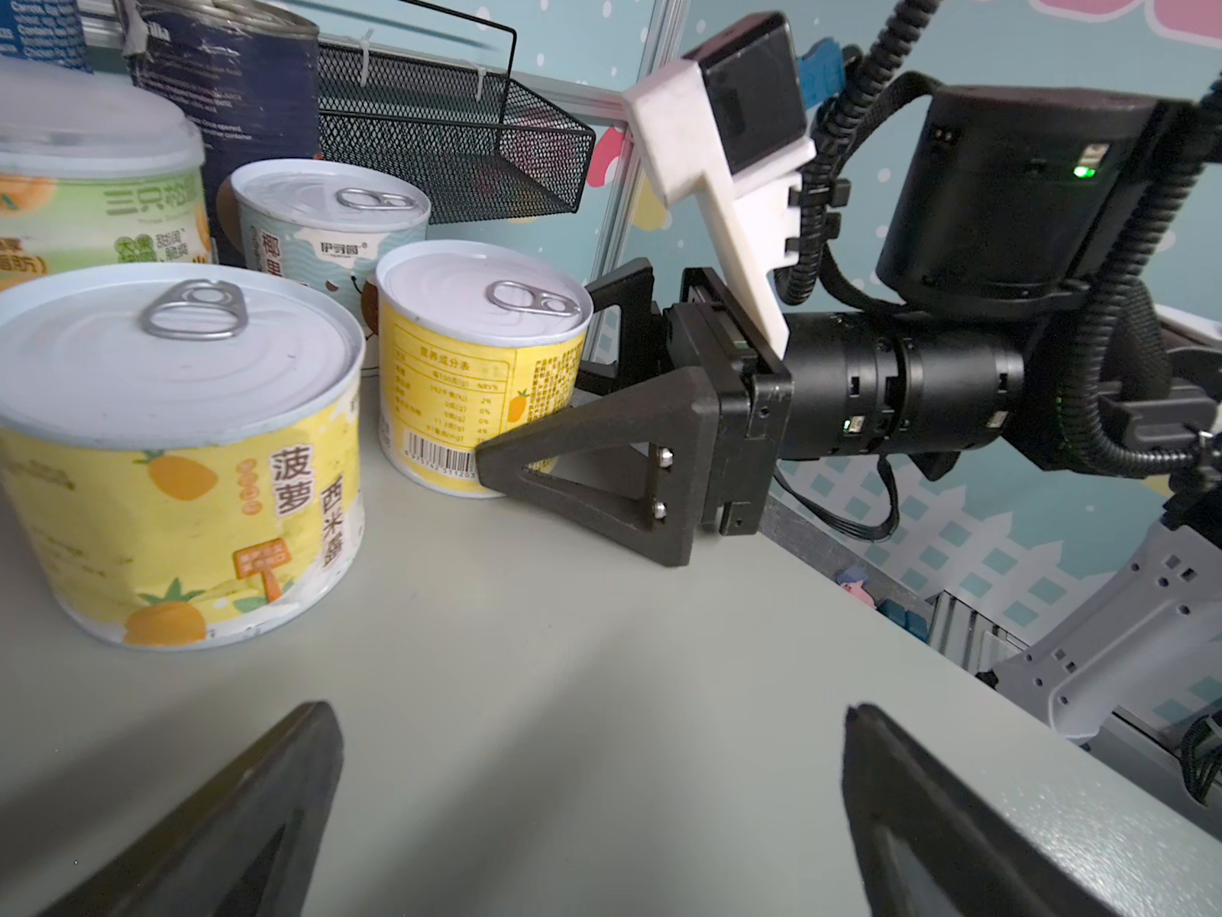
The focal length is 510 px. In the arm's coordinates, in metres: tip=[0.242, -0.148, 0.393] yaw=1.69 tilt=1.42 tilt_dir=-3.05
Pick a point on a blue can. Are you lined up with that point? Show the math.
Blue can: at (228, 55)
Spot straight below the gripper: (547, 826)
Offset right in the image ≈ -0.160 m
Offset up in the image ≈ 0.206 m
Image right, in the arm's axes = (cos(yaw), sin(yaw)) = (cos(1.69), sin(1.69)) = (-0.119, 0.993)
Image up, in the arm's axes = (-sin(yaw), cos(yaw)) = (-0.993, -0.119)
Move = offset right * image right + offset up * image up = -0.160 * (-0.119, 0.993) + 0.206 * (-0.993, -0.119) = (-0.186, -0.183) m
New position = tip + move = (0.242, -0.148) + (-0.186, -0.183) = (0.056, -0.331) m
Length of the move = sqrt((-0.186)^2 + (-0.183)^2) = 0.261 m
Lined up (within 0.02 m)? 0.261 >= 0.02, so no
